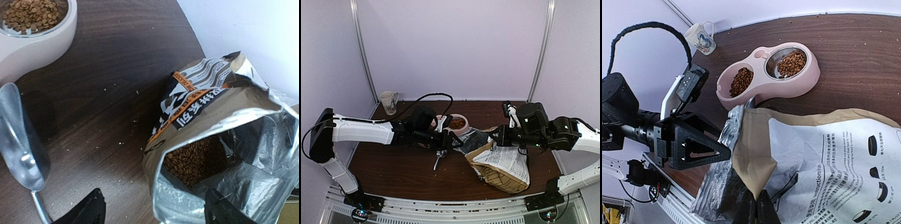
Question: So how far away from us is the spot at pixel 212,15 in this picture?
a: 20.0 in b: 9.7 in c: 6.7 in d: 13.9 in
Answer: a

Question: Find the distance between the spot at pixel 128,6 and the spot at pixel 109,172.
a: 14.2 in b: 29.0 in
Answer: a

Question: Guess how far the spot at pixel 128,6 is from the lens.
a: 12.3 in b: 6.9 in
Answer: a

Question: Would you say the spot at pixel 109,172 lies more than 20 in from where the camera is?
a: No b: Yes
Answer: a

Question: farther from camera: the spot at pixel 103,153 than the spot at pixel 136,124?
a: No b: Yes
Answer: a

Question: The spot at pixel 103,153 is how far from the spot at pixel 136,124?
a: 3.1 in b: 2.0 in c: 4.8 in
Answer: a

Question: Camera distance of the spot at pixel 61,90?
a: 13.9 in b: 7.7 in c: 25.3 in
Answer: b

